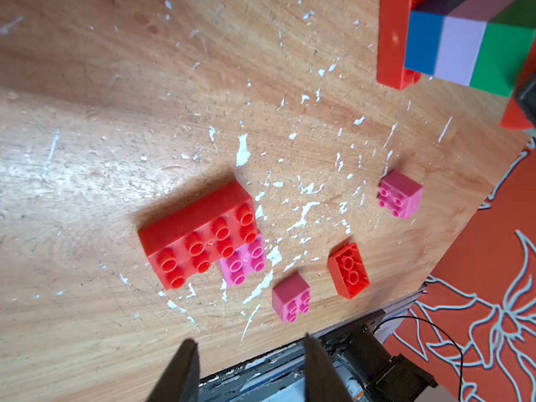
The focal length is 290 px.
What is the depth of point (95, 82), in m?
0.11
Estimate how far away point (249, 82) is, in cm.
14.6
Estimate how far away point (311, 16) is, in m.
0.14
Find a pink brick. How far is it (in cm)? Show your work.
Pixel: (291, 292)
Edges: (275, 311), (309, 287)
Size in pixels = sqrt((309 - 275)^2 + (311 - 287)^2) = 42 px
Actual size ≈ 3.8 cm
Depth = focal length * actual size / size in pixels = 290 * 3.8 / 42 = 26.2 cm
